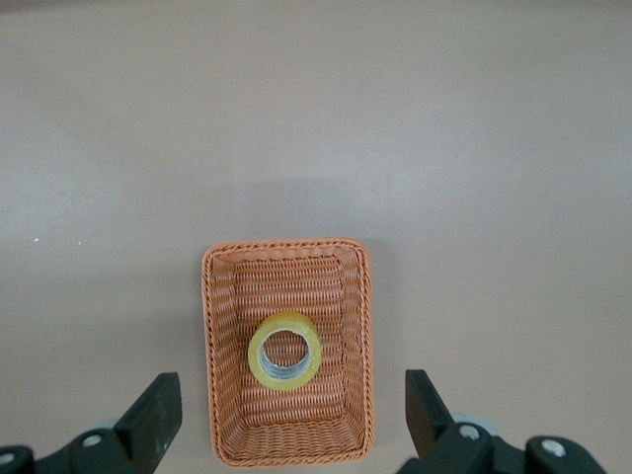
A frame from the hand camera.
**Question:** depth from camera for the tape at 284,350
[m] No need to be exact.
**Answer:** 0.62 m.

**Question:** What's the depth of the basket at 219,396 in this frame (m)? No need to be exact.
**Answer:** 0.57 m.

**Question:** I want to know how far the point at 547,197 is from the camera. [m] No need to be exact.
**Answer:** 0.62 m.

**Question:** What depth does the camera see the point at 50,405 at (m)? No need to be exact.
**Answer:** 0.62 m.

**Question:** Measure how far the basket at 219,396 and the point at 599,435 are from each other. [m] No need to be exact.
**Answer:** 0.63 m.

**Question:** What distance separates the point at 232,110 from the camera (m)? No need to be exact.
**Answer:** 0.60 m.

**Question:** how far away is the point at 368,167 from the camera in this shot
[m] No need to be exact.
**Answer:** 0.61 m.

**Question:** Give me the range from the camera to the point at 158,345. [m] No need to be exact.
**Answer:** 0.62 m.

